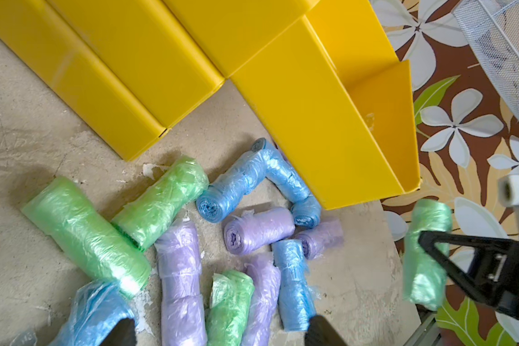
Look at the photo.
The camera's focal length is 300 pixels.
farther one between the lilac roll located at (179,258) and the green roll located at (62,211) ... the lilac roll
the green roll located at (62,211) len ... 4.0 inches
the blue roll located at (296,307) depth ... 14.0 inches
